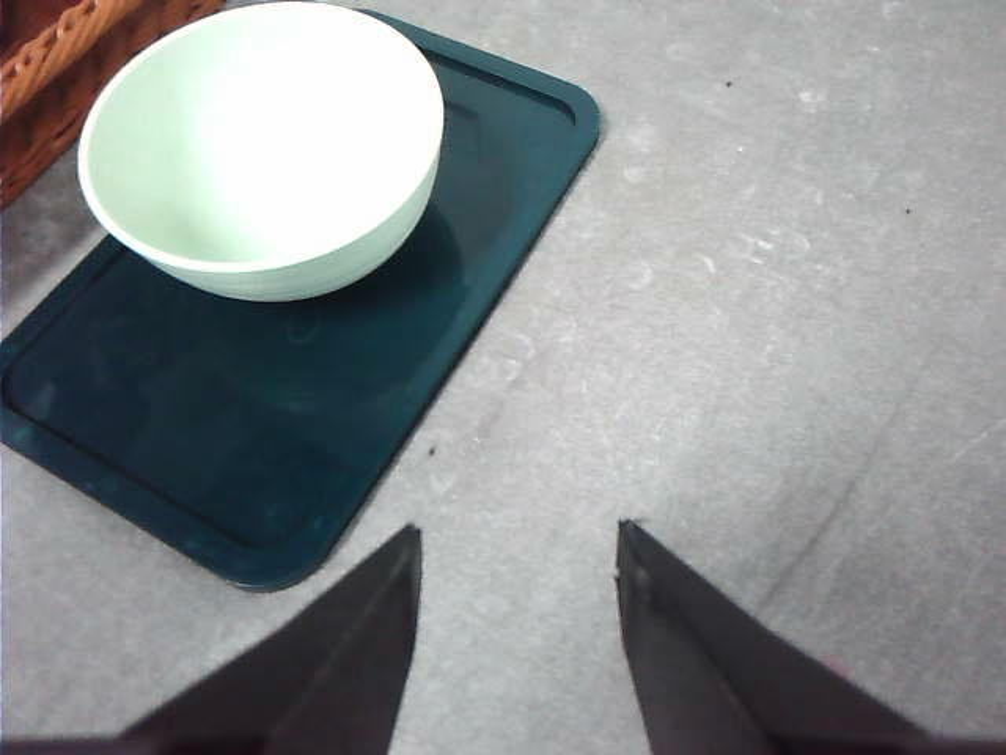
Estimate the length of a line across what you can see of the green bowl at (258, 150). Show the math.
Real size ≈ 12.9 cm
Edges: (86, 124), (436, 174)
Size in the image = √((436 − 86)² + (174 − 124)²) = 354 px
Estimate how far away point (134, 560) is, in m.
0.253
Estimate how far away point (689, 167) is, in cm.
33.5
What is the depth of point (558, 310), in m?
0.300
